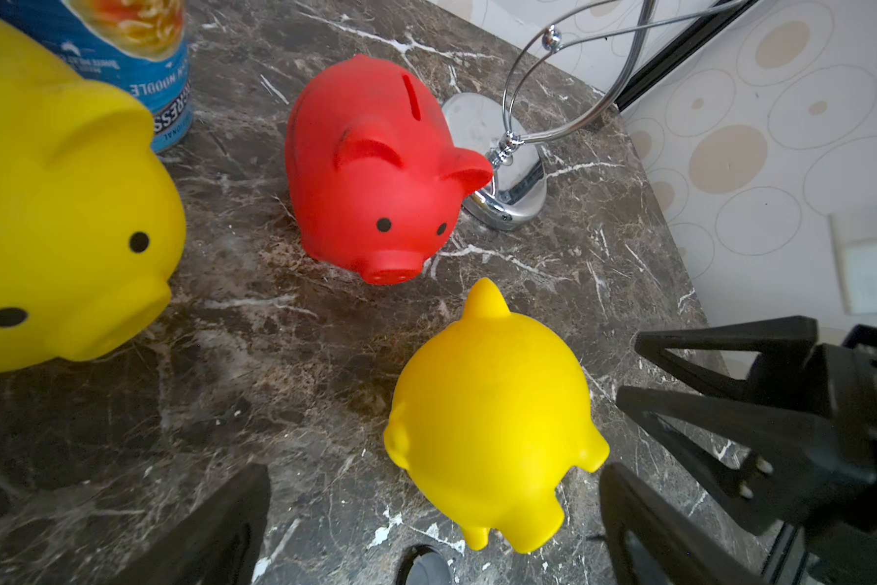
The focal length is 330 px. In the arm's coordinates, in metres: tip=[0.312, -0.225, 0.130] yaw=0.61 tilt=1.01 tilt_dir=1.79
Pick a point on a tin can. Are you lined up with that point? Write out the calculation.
Tin can: pixel (119, 40)
Spot straight below the gripper: (321, 470)
Error right in the picture: about -0.123 m
Error up in the picture: about 0.152 m
Picture right, in the arm's axes = (cos(yaw), sin(yaw)) = (cos(0.61), sin(0.61)) = (0.820, 0.573)
Picture up, in the arm's axes = (-sin(yaw), cos(yaw)) = (-0.573, 0.820)
Move = error right * picture right + error up * picture up = -0.123 * (0.820, 0.573) + 0.152 * (-0.573, 0.820) = (-0.188, 0.054) m
New position = tip + move = (0.312, -0.225) + (-0.188, 0.054) = (0.124, -0.171) m
Distance to move = sqrt((-0.188)^2 + 0.054^2) = 0.196 m
Lined up (within 0.02 m)? 0.196 >= 0.02, so no
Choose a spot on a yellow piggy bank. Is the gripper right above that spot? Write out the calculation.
Yellow piggy bank: pixel (490, 432)
Spot straight below the gripper: (321, 470)
Error right in the picture: about 0.048 m
Error up in the picture: about 0.016 m
Picture right, in the arm's axes = (cos(yaw), sin(yaw)) = (cos(0.61), sin(0.61)) = (0.820, 0.573)
Picture up, in the arm's axes = (-sin(yaw), cos(yaw)) = (-0.573, 0.820)
Move = error right * picture right + error up * picture up = 0.048 * (0.820, 0.573) + 0.016 * (-0.573, 0.820) = (0.030, 0.041) m
New position = tip + move = (0.312, -0.225) + (0.030, 0.041) = (0.342, -0.184) m
Distance to move = sqrt(0.030^2 + 0.041^2) = 0.051 m
Lined up (within 0.02 m)? 0.051 >= 0.02, so no
